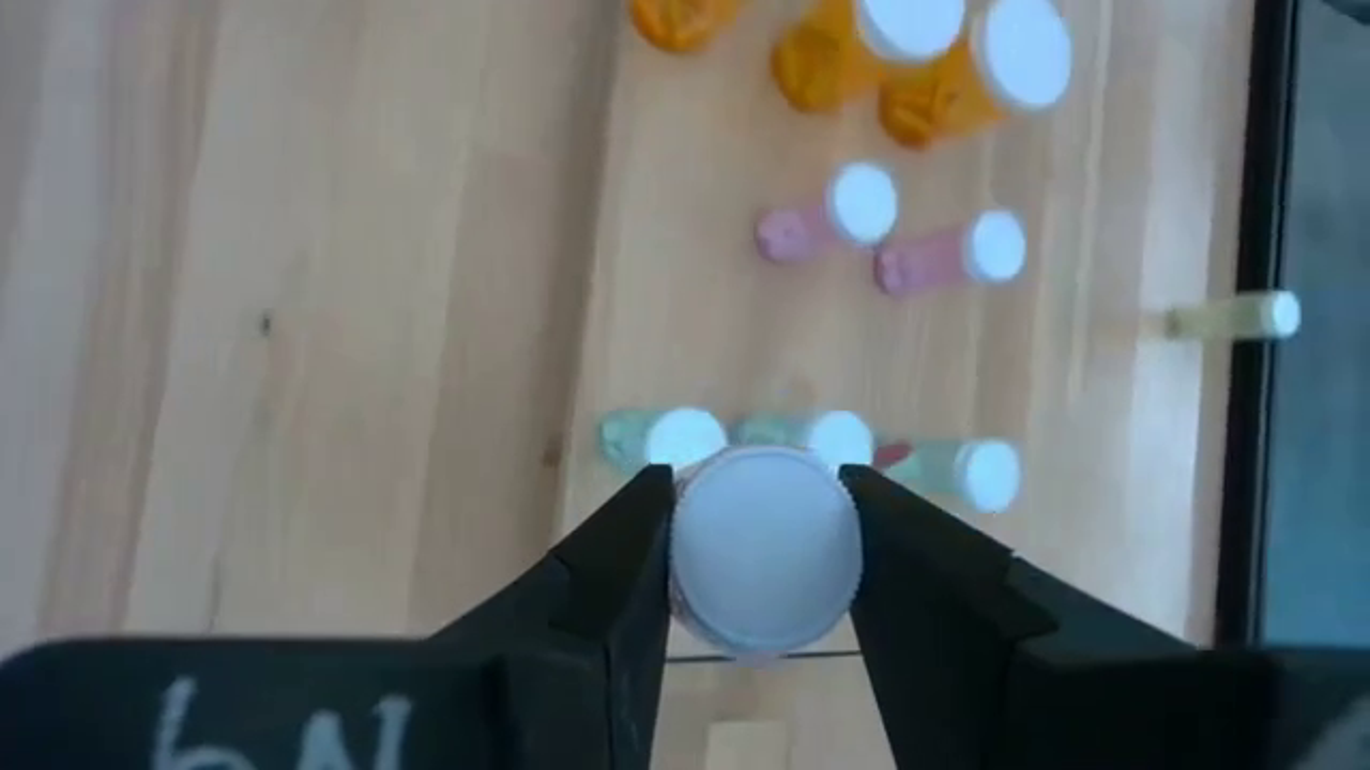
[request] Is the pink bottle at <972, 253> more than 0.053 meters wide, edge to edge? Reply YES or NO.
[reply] NO.
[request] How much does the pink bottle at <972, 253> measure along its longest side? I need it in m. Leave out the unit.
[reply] 0.065
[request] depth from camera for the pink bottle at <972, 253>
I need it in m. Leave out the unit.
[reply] 0.258
